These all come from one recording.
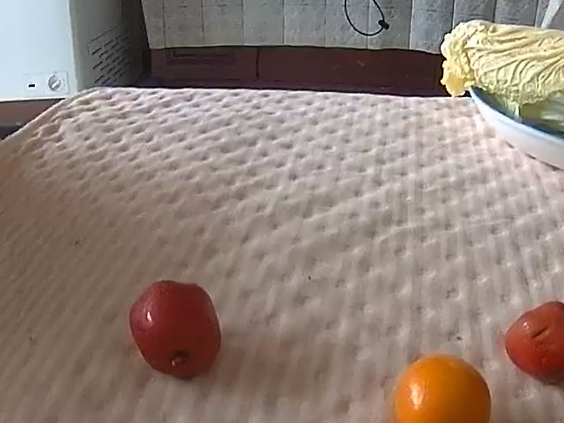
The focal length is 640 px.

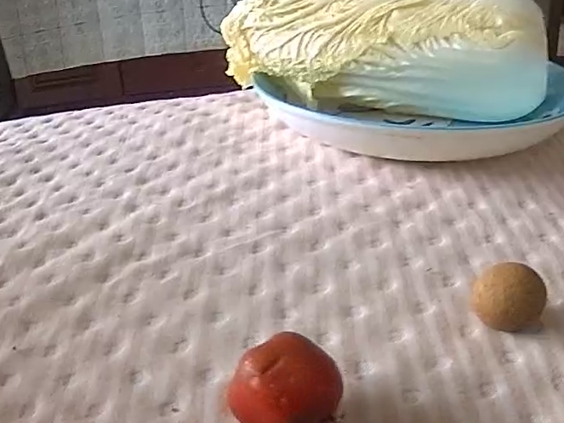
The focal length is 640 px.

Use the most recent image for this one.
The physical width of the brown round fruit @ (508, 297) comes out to 3 cm.
